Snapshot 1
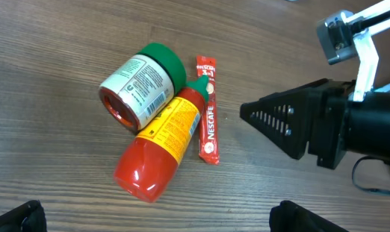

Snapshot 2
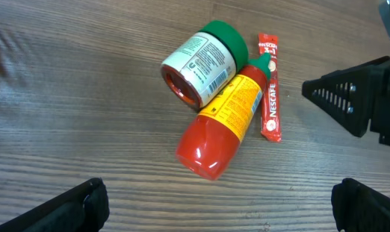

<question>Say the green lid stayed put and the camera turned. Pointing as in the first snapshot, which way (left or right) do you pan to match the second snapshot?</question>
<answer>Left.</answer>
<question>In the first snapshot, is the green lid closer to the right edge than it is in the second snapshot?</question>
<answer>No.</answer>
